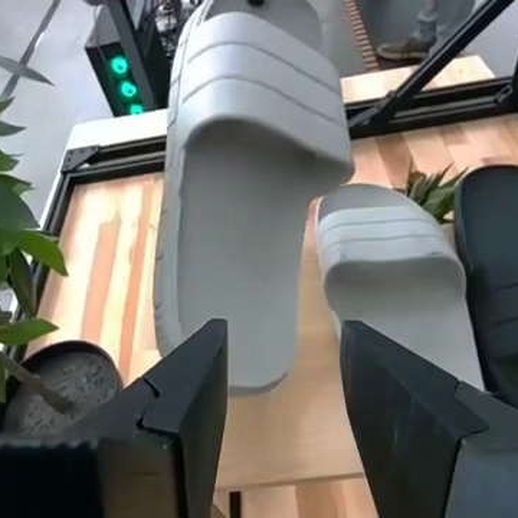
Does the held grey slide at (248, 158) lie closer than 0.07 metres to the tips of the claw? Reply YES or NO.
NO
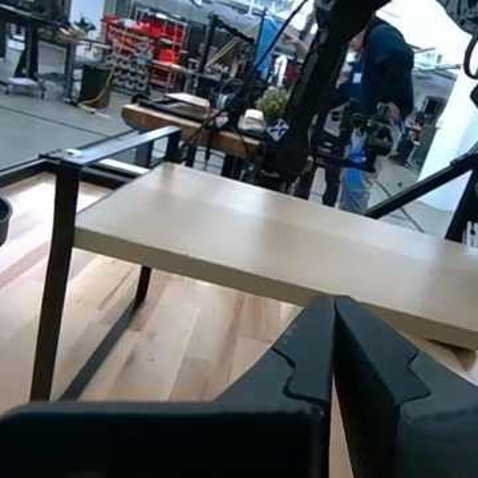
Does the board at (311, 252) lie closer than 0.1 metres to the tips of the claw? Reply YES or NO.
NO
